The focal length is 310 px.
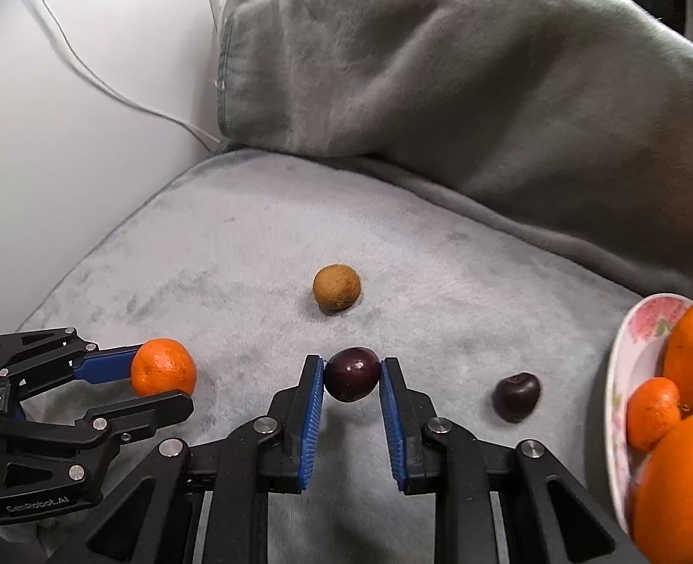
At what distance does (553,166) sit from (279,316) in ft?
0.690

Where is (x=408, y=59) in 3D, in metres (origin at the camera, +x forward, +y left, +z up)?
(0.173, -0.043, 0.155)

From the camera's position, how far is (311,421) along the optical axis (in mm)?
83

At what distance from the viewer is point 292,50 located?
0.773 feet

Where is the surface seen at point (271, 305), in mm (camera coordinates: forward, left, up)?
(196, 48, -15)

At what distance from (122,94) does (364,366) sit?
37.9 cm

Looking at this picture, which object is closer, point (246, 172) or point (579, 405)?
point (579, 405)

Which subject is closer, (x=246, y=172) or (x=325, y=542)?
(x=325, y=542)

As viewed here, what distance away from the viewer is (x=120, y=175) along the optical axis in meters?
0.283

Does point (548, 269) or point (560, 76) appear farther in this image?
point (548, 269)

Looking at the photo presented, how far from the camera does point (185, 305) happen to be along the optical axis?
0.204 meters

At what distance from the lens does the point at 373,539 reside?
4.00 inches

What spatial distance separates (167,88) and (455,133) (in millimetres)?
332

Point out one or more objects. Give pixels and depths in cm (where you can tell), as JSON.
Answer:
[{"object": "dark cherry", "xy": [351, 374], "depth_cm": 11.1}, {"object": "floral plate", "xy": [648, 317]}, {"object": "small brown round fruit", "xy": [337, 288], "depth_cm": 17.4}]

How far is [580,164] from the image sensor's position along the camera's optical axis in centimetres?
15.0

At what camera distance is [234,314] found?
7.65 inches

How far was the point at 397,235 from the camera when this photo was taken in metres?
0.224

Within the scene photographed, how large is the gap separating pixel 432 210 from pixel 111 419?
252 millimetres
